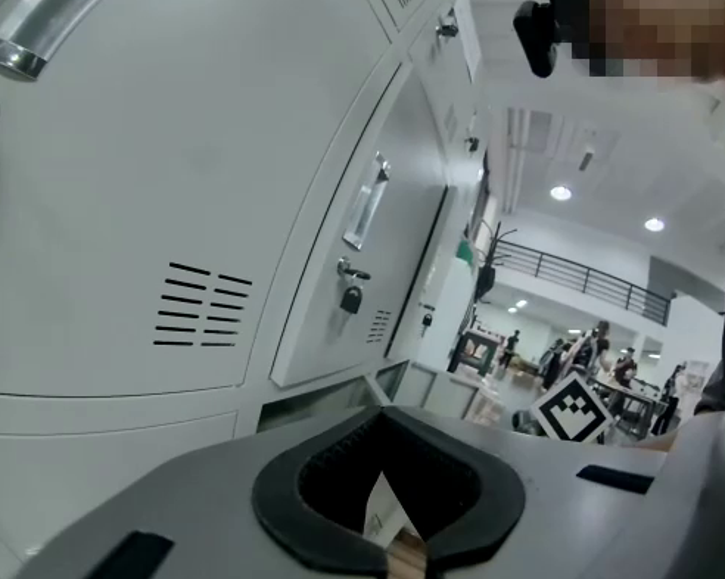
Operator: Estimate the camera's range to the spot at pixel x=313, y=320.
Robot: 228 millimeters
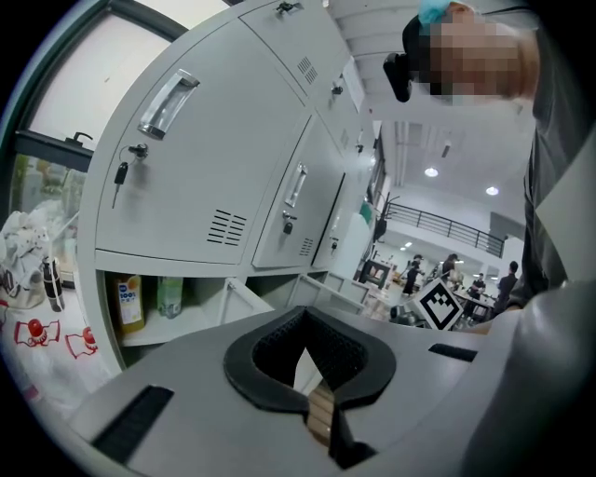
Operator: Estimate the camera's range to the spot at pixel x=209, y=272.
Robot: 239 millimeters
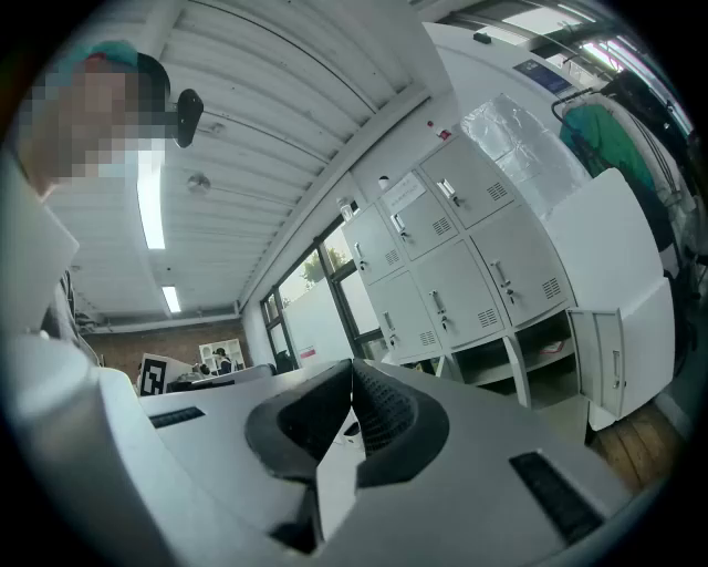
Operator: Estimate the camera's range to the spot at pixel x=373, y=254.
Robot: 949 millimeters
